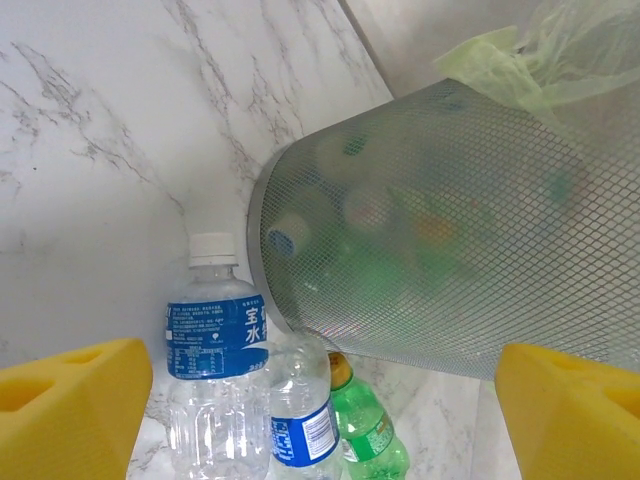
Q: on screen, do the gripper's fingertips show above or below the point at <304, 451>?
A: The gripper's fingertips appear above the point at <304, 451> in the 2D image.
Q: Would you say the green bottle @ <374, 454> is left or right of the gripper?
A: Right!
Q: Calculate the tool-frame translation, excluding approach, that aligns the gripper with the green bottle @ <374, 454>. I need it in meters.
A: Go 0.047 m to the right and 0.272 m down.
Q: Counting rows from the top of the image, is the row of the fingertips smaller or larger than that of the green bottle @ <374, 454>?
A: The row number is smaller for the fingertips.
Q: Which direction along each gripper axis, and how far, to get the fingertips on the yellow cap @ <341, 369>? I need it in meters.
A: The hand-frame displacement from the fingertips to the yellow cap @ <341, 369> is 0.016 m to the right, 0.198 m down and 0.175 m forward.
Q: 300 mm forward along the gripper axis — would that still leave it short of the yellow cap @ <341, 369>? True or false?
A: False.
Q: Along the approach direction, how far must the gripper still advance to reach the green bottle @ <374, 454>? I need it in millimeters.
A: Around 143 mm to go.
